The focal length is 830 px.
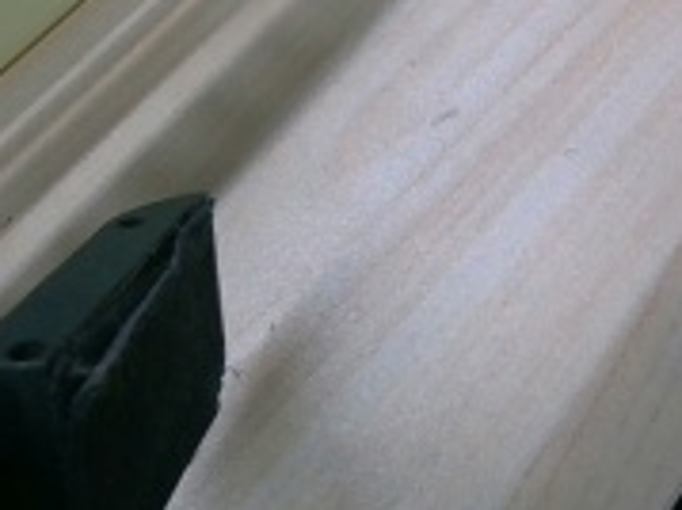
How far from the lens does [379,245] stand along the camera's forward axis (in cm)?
11.6

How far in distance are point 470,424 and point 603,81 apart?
0.184 ft

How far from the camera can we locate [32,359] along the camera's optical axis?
0.222 ft

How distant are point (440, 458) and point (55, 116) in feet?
0.253

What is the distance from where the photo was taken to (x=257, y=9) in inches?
5.29

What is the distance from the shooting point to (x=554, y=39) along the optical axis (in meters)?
0.126

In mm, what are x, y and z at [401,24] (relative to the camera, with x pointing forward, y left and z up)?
(130, -10, 37)

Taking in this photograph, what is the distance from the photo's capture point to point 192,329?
0.087 m

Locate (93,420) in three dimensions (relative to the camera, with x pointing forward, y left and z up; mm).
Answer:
(70, 19, -13)

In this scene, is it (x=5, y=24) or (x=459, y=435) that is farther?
(x=5, y=24)

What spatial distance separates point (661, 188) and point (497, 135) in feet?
0.083

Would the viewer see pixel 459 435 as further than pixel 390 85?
No

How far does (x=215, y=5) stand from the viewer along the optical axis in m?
0.136

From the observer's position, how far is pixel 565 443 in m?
0.103

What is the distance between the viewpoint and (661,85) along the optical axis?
0.121m

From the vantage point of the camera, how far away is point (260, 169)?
0.123 meters

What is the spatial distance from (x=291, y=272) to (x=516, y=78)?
46 mm

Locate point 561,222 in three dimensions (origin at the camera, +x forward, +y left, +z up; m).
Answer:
(0.114, -0.031, 0.005)

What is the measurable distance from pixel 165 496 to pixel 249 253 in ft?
0.138

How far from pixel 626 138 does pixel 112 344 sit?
0.080 meters
